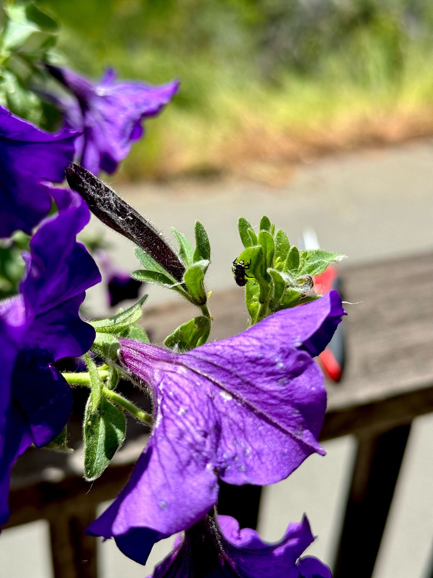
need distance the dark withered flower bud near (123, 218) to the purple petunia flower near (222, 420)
roughly 5.3 cm
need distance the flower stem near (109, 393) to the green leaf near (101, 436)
roughly 1.3 cm
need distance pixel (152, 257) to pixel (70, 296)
roughly 2.5 cm
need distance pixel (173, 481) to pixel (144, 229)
roughly 6.1 cm
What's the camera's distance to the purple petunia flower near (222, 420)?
The depth is 19.3 cm.
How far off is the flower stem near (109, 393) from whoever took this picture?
About 21.1 cm.
